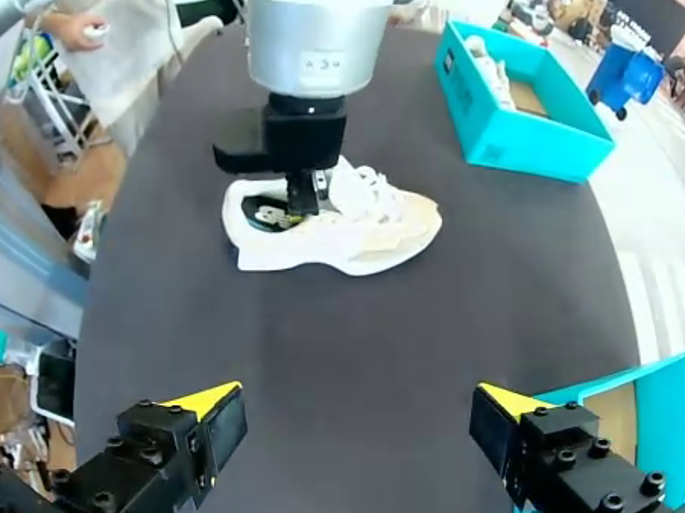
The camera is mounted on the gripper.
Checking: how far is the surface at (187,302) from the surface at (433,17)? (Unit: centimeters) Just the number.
122.8
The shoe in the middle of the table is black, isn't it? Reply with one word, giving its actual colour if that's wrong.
White
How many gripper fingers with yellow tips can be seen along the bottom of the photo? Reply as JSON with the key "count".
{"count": 2}
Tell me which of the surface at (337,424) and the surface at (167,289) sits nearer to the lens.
surface at (337,424)
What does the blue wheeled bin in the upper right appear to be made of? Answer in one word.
Plastic
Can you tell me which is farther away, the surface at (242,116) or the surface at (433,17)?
surface at (433,17)
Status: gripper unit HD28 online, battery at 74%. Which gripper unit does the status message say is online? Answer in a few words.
Unit HD28
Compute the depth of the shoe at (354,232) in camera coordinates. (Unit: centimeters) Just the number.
37.5
